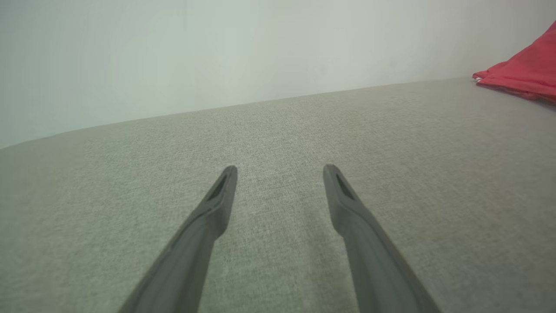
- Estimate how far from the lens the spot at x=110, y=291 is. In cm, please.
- 10.2 centimeters
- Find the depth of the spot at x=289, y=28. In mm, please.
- 430 millimeters
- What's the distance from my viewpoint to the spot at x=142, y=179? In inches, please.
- 6.6 inches
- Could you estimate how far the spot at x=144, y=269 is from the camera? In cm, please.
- 11.0 centimeters
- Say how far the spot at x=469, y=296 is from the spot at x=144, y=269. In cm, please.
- 16.3 centimeters
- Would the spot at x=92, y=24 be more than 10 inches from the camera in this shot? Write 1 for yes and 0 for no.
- 1
